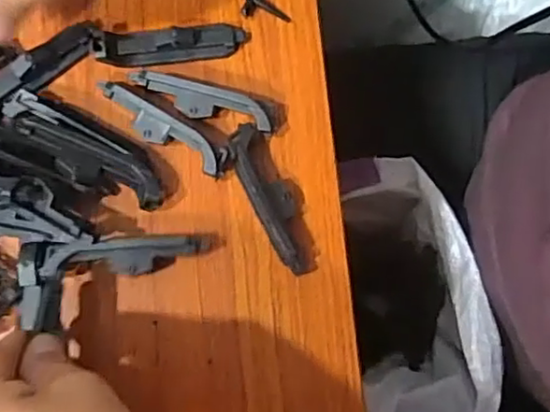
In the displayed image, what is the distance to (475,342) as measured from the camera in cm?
40.6

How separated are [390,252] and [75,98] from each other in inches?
12.56

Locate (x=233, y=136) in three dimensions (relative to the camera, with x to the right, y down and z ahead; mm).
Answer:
(-20, -34, 308)

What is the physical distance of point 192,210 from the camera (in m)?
0.314

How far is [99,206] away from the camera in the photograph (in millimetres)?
314

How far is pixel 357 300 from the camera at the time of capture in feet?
1.537

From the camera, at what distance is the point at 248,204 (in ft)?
1.036

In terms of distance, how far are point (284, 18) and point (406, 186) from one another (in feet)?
0.595

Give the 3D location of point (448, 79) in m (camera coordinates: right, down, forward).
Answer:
(0.145, -0.106, 0.525)

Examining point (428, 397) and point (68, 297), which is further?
point (428, 397)

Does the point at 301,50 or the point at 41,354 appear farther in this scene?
the point at 301,50

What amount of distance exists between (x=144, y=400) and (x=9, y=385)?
9.7cm

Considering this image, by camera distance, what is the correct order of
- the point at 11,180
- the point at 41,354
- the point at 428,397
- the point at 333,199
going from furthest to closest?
the point at 428,397 → the point at 333,199 → the point at 11,180 → the point at 41,354

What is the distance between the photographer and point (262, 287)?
1.014 ft

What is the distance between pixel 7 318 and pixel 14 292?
1.4 centimetres

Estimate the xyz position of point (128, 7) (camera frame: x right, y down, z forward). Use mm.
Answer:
(-77, -105, 328)

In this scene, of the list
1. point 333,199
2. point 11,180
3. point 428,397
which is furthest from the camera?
point 428,397

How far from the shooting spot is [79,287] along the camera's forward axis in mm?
310

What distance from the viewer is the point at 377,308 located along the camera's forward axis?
1.529ft

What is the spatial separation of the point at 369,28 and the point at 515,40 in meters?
0.240

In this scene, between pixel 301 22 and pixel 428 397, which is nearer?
pixel 301 22

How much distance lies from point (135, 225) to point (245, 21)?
0.389 ft

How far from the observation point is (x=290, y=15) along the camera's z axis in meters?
0.329
